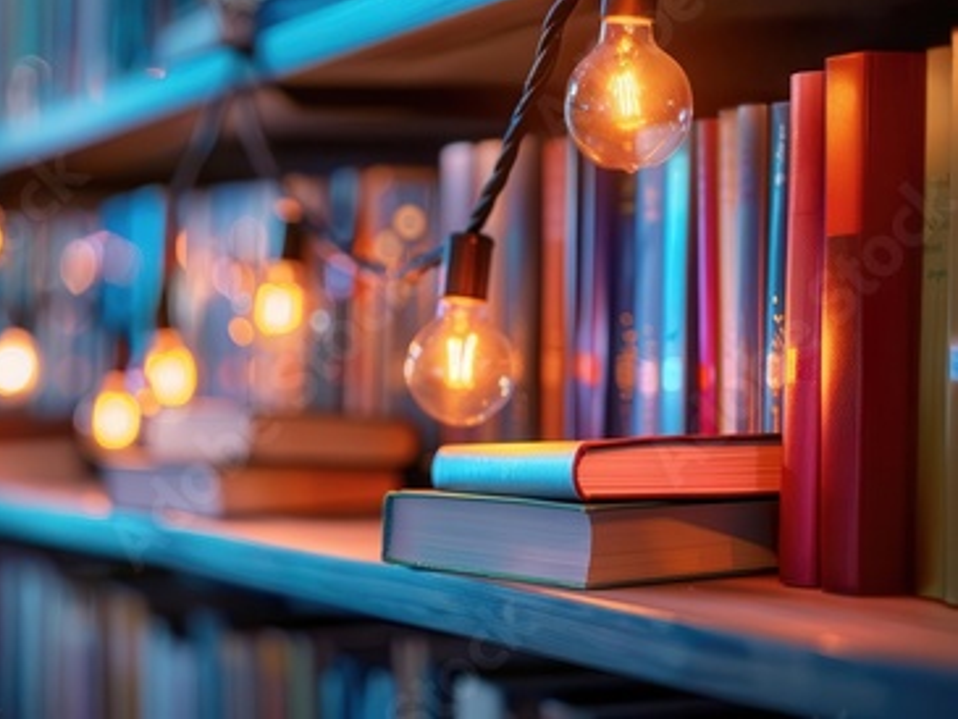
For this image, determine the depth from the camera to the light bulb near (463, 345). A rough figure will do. 1.2 m
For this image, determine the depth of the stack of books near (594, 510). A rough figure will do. 1.1 m
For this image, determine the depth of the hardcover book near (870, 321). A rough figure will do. 1.1 m
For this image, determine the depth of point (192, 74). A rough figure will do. 1.5 m
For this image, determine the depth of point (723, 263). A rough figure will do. 1.2 m
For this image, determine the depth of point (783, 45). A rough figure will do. 1.2 m
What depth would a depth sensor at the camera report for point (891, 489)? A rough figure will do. 1.1 m
